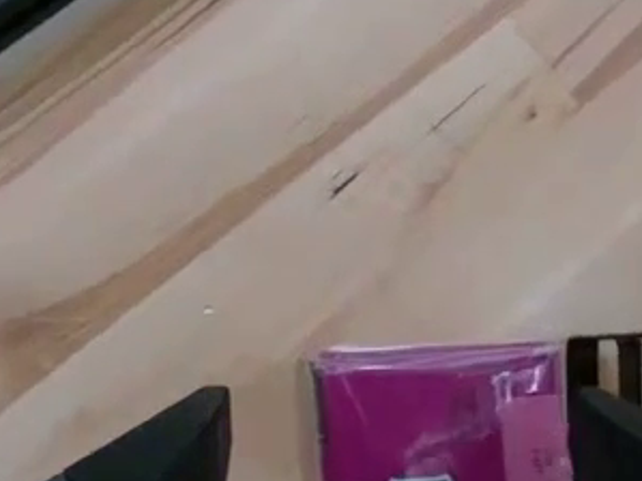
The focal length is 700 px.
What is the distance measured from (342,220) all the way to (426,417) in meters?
0.139

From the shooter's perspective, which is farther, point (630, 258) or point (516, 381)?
point (630, 258)

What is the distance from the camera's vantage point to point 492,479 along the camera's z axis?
10.8cm

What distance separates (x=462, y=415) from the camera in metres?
0.110

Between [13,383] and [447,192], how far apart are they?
160 millimetres

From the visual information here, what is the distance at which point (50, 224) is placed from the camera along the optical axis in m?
0.237

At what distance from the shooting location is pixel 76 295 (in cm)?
23.3

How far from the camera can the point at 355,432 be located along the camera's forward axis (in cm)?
11.2

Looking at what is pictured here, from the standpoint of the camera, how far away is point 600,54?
262 mm

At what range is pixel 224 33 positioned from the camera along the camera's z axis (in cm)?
25.2

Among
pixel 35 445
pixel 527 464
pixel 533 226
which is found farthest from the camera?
pixel 533 226

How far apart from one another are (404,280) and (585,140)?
3.38 inches

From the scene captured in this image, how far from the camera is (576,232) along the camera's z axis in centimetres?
25.0

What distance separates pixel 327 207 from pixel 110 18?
100 mm

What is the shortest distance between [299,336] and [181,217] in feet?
0.187

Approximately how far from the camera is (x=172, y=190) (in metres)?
0.242

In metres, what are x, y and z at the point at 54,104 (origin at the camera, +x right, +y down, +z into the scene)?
(-0.090, -0.046, 0.244)

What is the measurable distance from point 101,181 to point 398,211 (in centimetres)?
10.2

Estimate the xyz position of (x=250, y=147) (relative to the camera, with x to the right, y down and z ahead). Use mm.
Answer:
(-24, -32, 246)

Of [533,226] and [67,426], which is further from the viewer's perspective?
[533,226]

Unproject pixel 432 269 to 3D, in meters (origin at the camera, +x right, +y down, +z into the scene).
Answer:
(0.039, 0.010, 0.243)

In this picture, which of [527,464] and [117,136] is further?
[117,136]

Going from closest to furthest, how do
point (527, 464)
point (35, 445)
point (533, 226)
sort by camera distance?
point (527, 464), point (35, 445), point (533, 226)
